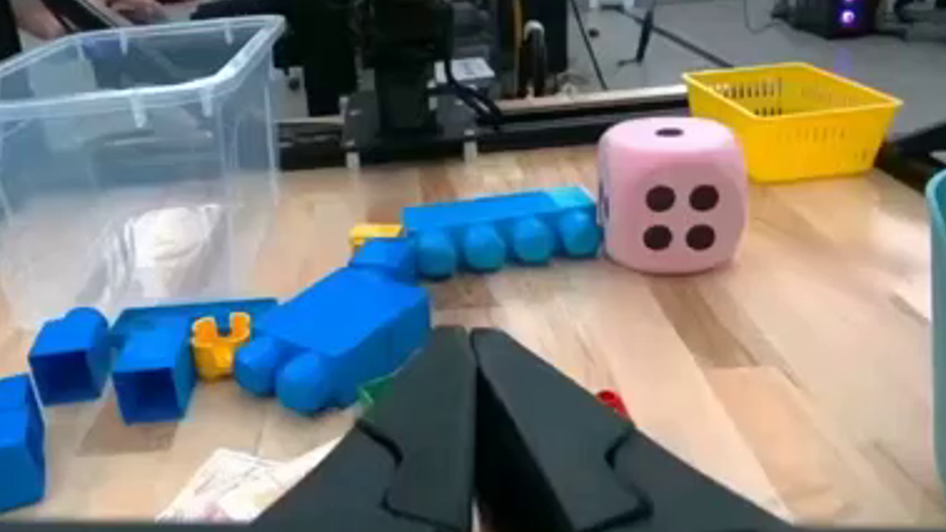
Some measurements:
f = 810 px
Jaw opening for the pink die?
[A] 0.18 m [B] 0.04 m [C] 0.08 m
C

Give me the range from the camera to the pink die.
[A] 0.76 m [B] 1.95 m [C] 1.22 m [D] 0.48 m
D

